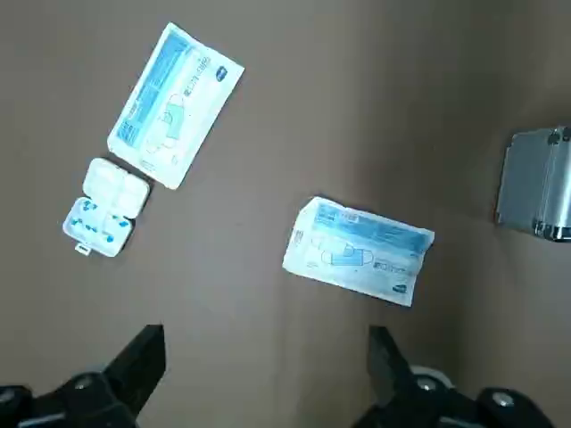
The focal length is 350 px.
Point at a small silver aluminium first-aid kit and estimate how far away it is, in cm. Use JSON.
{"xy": [533, 196], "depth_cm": 50.4}
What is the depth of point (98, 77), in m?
0.602
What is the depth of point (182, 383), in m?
0.678
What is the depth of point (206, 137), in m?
0.609
